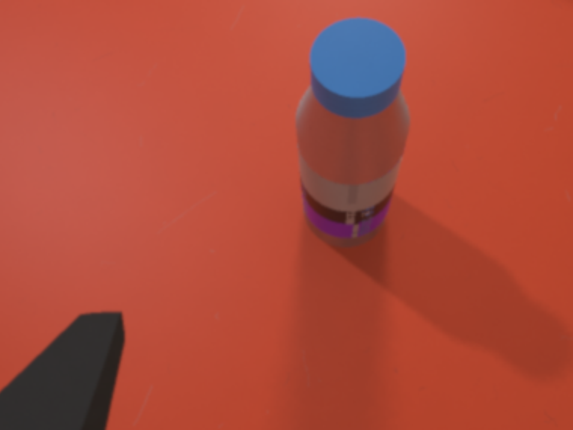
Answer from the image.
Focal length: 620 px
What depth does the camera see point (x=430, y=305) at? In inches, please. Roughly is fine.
approximately 12 inches

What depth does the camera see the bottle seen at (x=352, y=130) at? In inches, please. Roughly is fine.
approximately 8 inches

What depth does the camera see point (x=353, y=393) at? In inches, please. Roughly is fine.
approximately 11 inches

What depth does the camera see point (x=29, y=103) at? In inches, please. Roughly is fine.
approximately 14 inches

